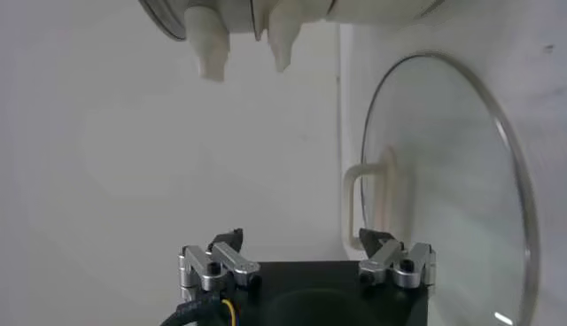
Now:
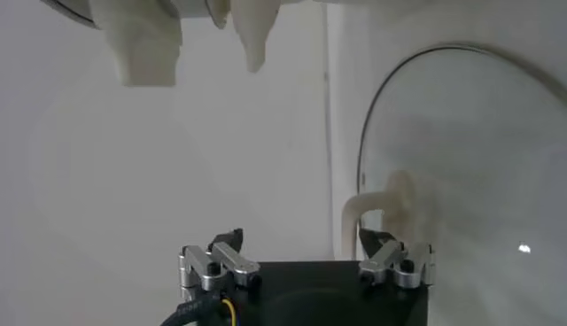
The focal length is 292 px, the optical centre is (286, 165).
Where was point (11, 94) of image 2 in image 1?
[78, 89]
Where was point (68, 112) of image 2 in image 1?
[121, 105]
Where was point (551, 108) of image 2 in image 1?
[476, 94]
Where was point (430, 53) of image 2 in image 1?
[412, 58]
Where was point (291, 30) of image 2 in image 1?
[309, 39]
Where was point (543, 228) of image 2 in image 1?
[474, 175]
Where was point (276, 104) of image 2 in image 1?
[294, 102]
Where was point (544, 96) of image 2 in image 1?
[473, 86]
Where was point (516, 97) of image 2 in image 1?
[460, 87]
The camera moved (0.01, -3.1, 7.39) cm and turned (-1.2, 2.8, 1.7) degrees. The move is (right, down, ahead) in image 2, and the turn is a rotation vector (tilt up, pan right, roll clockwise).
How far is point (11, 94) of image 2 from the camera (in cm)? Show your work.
Same point in image 1: (78, 89)
Lens distortion: small
Corrected for the turn = (78, 89) rotated by (1.2, -2.8, -1.7) degrees = (52, 86)
Shift in x = 52 − 11 = 41 px
Pixels from centre = 52 − 286 = -234 px
Depth = (focal length × move right − pixels from centre × move ahead) / shift = (292 × 0.01 − (-234) × 7.39) / 41 = (2.92 − (-1729.26)) / 41 = 1732.18 / 41 = 42.2 cm
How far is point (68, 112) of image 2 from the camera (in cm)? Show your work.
Same point in image 1: (121, 105)
Lens distortion: small
Corrected for the turn = (121, 105) rotated by (1.2, -2.8, -1.7) degrees = (99, 102)
Shift in x = 99 − 68 = 31 px
Pixels from centre = 99 − 286 = -187 px
Depth = (focal length × move right − pixels from centre × move ahead) / shift = (292 × 0.01 − (-187) × 7.39) / 31 = (2.92 − (-1381.93)) / 31 = 1384.85 / 31 = 44.7 cm
